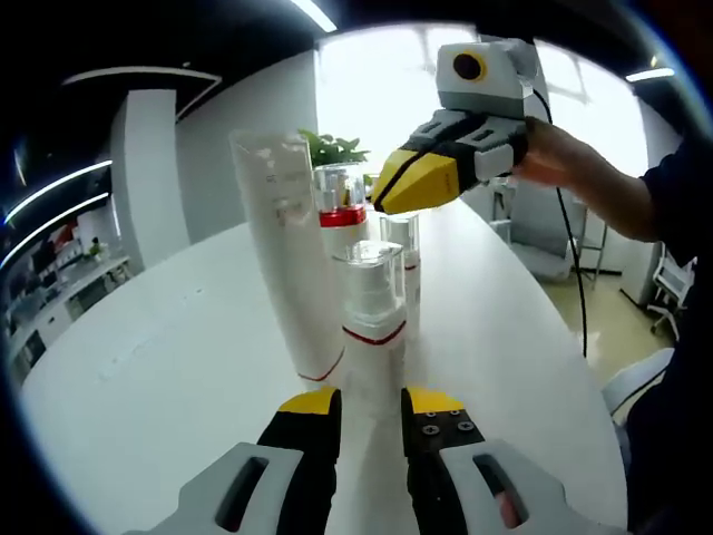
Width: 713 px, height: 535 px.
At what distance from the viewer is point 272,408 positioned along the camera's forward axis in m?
0.157

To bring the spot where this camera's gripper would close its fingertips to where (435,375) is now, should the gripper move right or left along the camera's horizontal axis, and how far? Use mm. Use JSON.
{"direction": "right", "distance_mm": 59}

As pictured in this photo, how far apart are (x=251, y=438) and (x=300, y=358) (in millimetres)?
80

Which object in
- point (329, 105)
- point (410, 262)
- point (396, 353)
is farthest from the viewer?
point (329, 105)

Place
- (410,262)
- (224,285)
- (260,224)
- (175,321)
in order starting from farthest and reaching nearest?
(224,285) > (175,321) > (410,262) > (260,224)

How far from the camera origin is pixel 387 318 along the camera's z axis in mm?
107

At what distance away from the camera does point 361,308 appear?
0.356 ft

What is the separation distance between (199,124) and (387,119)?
241.2 cm

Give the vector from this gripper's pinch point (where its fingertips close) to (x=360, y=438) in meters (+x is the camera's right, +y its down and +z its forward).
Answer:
(-0.002, 0.055, 0.009)

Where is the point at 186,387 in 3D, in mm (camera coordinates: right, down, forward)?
(-181, 107, 167)

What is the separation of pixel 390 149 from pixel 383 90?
637 mm

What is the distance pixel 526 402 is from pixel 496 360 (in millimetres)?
53

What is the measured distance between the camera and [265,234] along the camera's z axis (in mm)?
101

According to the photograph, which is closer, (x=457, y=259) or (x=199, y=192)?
(x=457, y=259)

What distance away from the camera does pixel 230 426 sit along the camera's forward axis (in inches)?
5.37

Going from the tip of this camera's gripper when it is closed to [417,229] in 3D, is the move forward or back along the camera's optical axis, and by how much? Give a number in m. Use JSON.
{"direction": "forward", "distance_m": 0.060}

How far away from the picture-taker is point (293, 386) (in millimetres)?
179

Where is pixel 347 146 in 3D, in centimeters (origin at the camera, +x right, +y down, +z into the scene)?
(-7.9, -52.4, 81.6)

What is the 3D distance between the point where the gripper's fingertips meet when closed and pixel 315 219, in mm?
91

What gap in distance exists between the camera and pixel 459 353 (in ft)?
0.646

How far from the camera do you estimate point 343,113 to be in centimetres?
186.7

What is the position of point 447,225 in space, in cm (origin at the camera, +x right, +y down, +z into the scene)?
(22.4, -15.4, 62.3)

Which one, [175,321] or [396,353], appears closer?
[396,353]

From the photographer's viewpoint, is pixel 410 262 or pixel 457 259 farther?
pixel 457 259

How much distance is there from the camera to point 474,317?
24.3cm

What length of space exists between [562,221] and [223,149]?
333.4 cm

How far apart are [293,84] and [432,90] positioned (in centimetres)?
139.6
